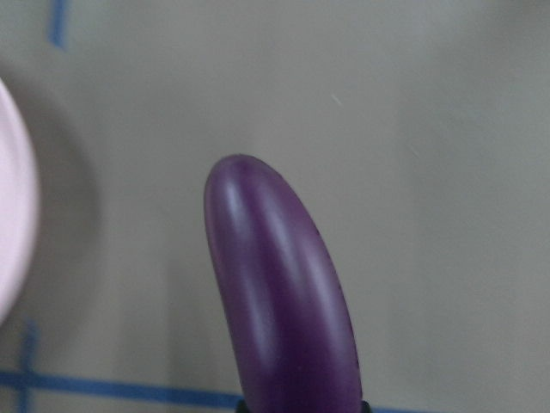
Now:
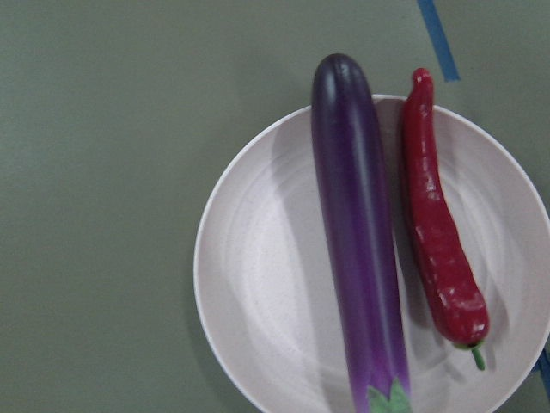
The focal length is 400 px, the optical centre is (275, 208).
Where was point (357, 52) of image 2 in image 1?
out of view
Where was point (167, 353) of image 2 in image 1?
out of view
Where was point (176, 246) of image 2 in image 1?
out of view
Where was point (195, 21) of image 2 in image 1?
out of view
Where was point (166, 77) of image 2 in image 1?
out of view
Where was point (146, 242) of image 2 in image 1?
out of view
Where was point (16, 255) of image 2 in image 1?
out of view
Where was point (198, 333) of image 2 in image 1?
out of view
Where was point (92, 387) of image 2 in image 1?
out of view
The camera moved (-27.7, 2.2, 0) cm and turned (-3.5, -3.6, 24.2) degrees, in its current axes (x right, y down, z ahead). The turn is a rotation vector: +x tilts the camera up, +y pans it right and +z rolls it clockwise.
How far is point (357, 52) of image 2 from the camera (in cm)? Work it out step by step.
Match in image 1: out of view, so can't triangulate
Depth: about 26.9 cm
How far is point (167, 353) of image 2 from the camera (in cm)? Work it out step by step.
Match in image 1: out of view, so can't triangulate
Depth: about 27.1 cm
